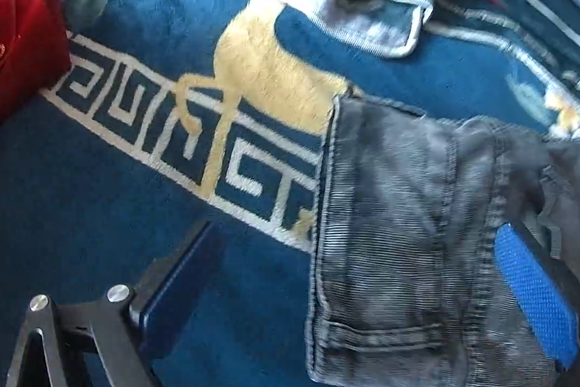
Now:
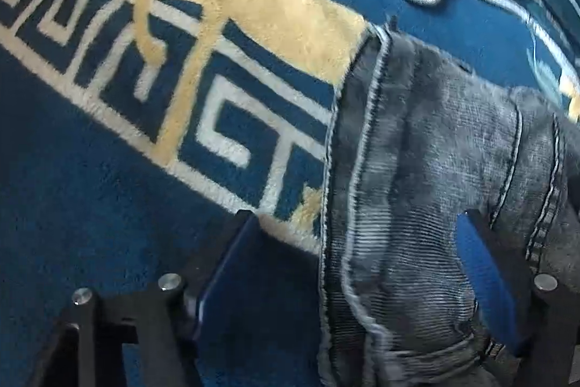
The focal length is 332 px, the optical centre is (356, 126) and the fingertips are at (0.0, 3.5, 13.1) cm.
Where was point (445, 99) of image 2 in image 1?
[385, 143]
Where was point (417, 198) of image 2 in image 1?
[373, 215]
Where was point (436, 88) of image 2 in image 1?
[378, 136]
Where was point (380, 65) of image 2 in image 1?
[334, 127]
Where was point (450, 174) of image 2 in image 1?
[398, 195]
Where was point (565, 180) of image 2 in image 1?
[517, 190]
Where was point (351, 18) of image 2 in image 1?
[334, 81]
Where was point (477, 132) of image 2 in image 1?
[413, 162]
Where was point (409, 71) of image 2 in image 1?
[356, 127]
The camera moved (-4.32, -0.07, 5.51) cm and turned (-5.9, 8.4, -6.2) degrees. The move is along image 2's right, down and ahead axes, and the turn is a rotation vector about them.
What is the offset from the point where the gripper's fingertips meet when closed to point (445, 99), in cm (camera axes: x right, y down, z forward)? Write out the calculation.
Same point in image 1: (385, 143)
Lens distortion: small
Corrected for the turn = (385, 143) rotated by (5.9, -8.4, 6.2) degrees = (336, 109)
Parallax in x = 336 − 445 = -109 px
Pixels from centre = 336 − 356 = -20 px
Depth = (focal length × move right − pixels from centre × move ahead) ÷ parallax = (332 × (-4.32) − (-20) × 5.51) ÷ (-109) = (-1434.24 − (-110.2)) ÷ (-109) = -1324.04 ÷ (-109) = 12.1 cm
Right of the camera = (x − centre x) × depth ÷ focal length = (445 − 356) × 12.1 ÷ 332 = 3.2 cm
Down from the camera = (y − centre y) × depth ÷ focal length = (99 − 126) × 12.1 ÷ 332 = -1.0 cm
Offset = (right, down, depth) − fingertips = (3.2, -1.0, 12.1) − (0.0, 3.5, 13.1) = (3.2, -4.5, -1.0) cm
Is that point where the fingertips would close? no
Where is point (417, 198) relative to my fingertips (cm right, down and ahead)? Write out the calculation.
Same point in image 1: (373, 215)
Lens distortion: small
Corrected for the turn = (373, 215) rotated by (5.9, -8.4, 6.2) degrees = (317, 178)
Parallax in x = 317 − 417 = -100 px
Pixels from centre = 317 − 356 = -39 px
Depth = (focal length × move right − pixels from centre × move ahead) ÷ parallax = (332 × (-4.32) − (-39) × 5.51) ÷ (-100) = (-1434.24 − (-214.89)) ÷ (-100) = -1219.35 ÷ (-100) = 12.2 cm
Right of the camera = (x − centre x) × depth ÷ focal length = (417 − 356) × 12.2 ÷ 332 = 2.2 cm
Down from the camera = (y − centre y) × depth ÷ focal length = (198 − 126) × 12.2 ÷ 332 = 2.6 cm
Offset = (right, down, depth) − fingertips = (2.2, 2.6, 12.2) − (0.0, 3.5, 13.1) = (2.2, -0.9, -0.9) cm
Is that point where the fingertips would close? maybe
